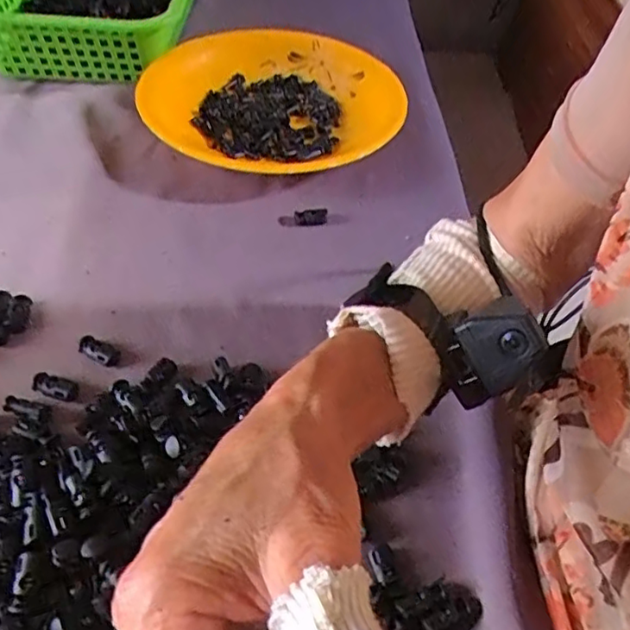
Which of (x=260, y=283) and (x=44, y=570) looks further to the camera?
(x=260, y=283)

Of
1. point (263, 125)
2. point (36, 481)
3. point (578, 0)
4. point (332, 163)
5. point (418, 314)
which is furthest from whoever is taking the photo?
point (578, 0)

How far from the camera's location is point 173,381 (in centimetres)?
38.5

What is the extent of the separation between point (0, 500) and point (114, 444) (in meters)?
0.06

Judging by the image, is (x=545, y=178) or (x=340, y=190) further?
(x=340, y=190)

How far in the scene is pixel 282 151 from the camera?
21.74 inches

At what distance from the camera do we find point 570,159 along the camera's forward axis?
0.910 feet

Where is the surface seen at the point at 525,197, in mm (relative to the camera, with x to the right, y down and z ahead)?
(109, -61, 314)

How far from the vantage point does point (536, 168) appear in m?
0.31

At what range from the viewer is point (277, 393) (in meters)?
0.21

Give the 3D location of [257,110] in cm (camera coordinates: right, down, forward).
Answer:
(-5.7, -20.4, 60.3)

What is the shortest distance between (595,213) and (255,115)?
38.9 cm

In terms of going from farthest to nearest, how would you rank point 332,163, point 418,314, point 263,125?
point 263,125, point 332,163, point 418,314

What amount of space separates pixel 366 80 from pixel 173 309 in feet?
1.11

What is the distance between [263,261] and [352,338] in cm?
24.3

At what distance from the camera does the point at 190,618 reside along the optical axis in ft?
0.48

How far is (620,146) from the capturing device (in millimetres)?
258

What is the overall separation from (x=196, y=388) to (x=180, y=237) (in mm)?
158

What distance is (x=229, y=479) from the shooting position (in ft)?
0.56

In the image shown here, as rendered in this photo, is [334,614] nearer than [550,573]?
Yes

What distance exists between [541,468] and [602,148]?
6.83 inches

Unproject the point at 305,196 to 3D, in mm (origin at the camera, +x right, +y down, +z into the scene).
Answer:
(-9, -102, 522)

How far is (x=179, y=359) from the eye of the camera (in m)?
0.40
